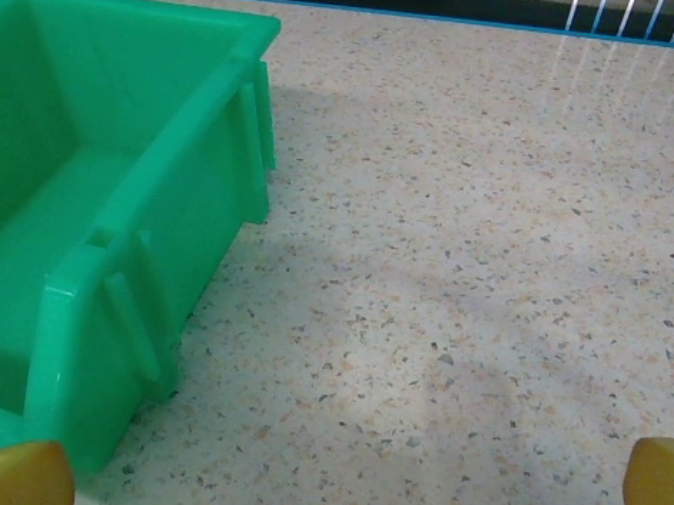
The 3D distance between the surface at x=359, y=325 and the surface at x=367, y=419 comes to 3.9 cm.
The 3D distance between the surface at x=359, y=288 and the surface at x=30, y=190 comes to 15.9 cm.
The 3D distance between the surface at x=215, y=149 and the surface at x=448, y=462 comes to 12.9 cm.
Relative to the camera, the surface at x=448, y=462 sits at a depth of 17.8 cm.
The surface at x=215, y=149 is at a depth of 19.0 cm.
Looking through the camera, the surface at x=359, y=325 is about 21.5 cm away.
The surface at x=359, y=288 is at a depth of 22.8 cm.
